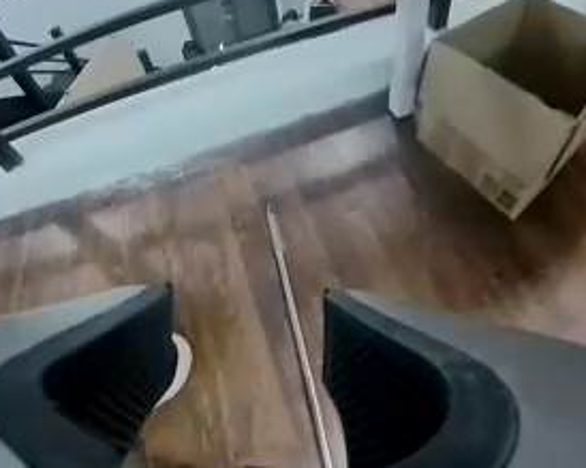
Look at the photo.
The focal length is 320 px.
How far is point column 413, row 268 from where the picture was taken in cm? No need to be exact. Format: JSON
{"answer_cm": 64}
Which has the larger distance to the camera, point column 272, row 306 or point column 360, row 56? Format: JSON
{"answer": "point column 360, row 56"}
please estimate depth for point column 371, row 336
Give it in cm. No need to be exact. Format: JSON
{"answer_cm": 8}
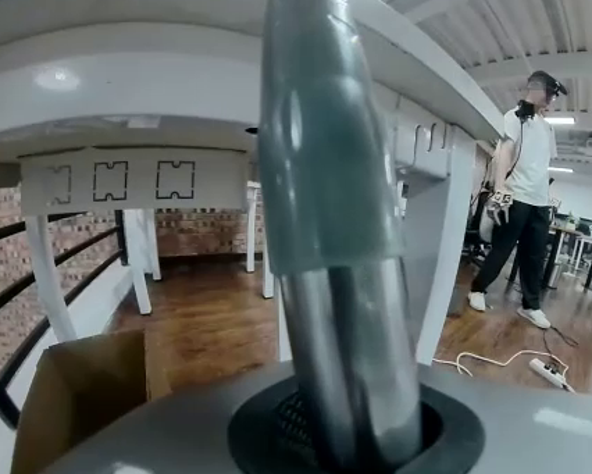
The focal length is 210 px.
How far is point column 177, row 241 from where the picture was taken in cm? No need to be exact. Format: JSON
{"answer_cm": 178}
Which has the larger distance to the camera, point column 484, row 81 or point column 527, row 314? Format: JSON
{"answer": "point column 484, row 81"}
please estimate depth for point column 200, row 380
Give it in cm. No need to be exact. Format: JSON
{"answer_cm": 67}
